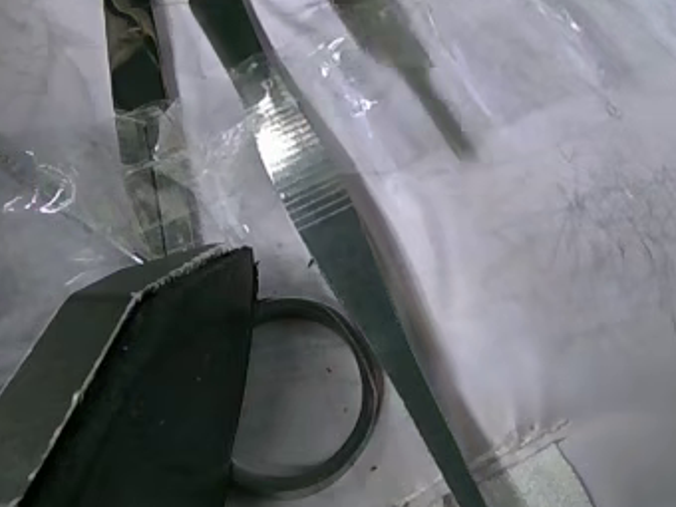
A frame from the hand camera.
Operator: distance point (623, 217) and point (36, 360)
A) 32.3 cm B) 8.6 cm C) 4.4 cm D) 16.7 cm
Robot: B
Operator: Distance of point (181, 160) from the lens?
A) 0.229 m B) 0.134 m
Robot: B
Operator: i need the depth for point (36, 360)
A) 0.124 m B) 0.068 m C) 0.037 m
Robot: B
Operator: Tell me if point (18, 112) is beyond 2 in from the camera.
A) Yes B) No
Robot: A
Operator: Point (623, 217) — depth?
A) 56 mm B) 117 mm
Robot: B
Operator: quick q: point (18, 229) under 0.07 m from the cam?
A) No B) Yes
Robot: A
